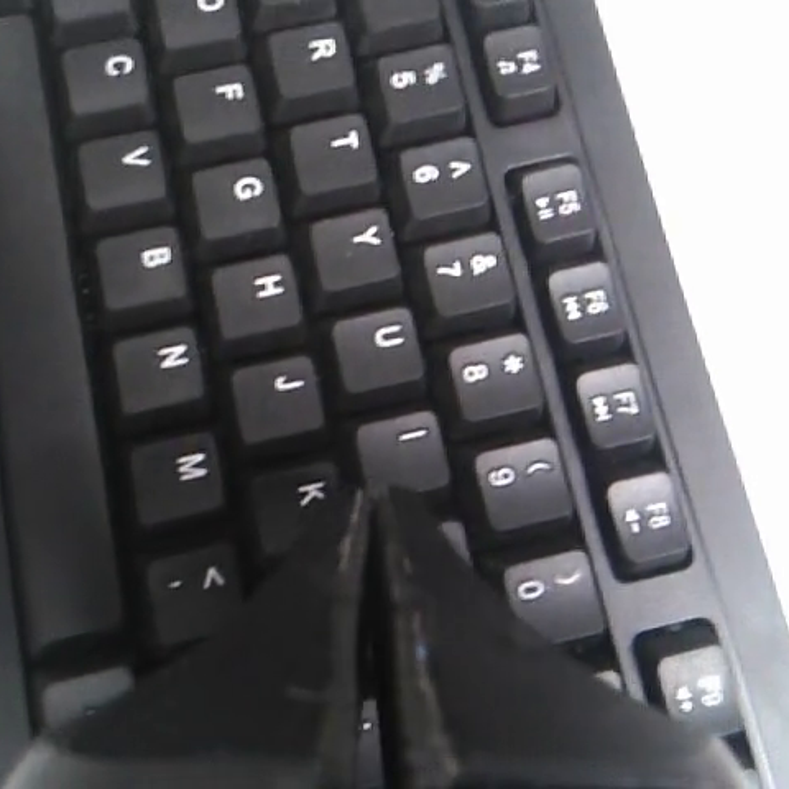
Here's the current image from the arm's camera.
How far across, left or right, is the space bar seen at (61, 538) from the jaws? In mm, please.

51 millimetres to the left.

